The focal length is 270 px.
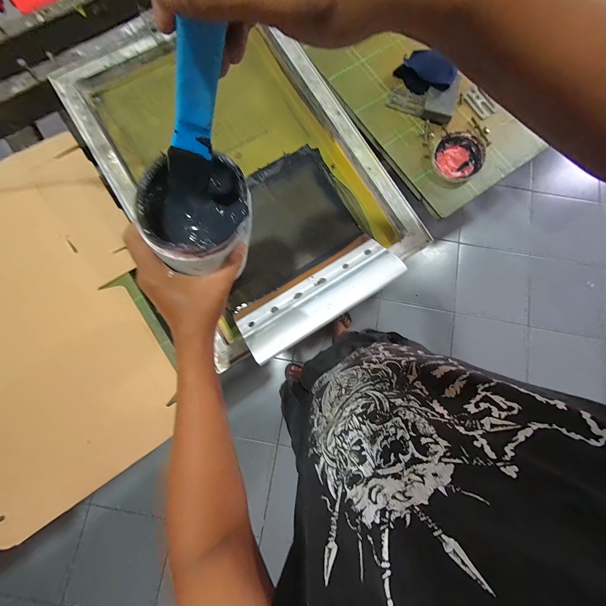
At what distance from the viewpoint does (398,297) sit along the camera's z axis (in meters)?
1.478

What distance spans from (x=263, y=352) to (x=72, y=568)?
5.313 ft

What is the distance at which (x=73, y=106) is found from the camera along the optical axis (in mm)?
523

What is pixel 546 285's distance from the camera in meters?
1.633

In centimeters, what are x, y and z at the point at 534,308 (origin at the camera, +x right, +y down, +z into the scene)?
(148.0, 3.7, 175.3)

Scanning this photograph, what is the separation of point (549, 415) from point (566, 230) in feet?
5.531

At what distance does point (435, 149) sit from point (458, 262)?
3.636 ft

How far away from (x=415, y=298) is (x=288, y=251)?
1.142m

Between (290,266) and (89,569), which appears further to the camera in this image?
(89,569)

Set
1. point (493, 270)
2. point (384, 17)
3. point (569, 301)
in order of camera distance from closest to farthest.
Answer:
point (384, 17) → point (569, 301) → point (493, 270)

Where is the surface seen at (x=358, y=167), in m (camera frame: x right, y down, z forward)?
(0.113, -0.273, 0.552)

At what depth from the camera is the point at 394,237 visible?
1.788ft

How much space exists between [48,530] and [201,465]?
1.527 m

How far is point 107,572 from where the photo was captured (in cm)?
127.4

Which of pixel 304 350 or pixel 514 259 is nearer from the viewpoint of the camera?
pixel 304 350

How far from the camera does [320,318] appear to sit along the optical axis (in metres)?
0.454

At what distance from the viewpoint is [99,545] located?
1.269 m

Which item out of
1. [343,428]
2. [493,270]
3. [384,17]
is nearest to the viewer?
[384,17]

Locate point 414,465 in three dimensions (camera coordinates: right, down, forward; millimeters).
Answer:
(99, 144, 243)

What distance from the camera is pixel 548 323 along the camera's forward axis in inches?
68.16

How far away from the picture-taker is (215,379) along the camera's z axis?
0.315 m

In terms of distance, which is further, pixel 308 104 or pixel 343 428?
pixel 308 104

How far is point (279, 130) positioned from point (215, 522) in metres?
0.652
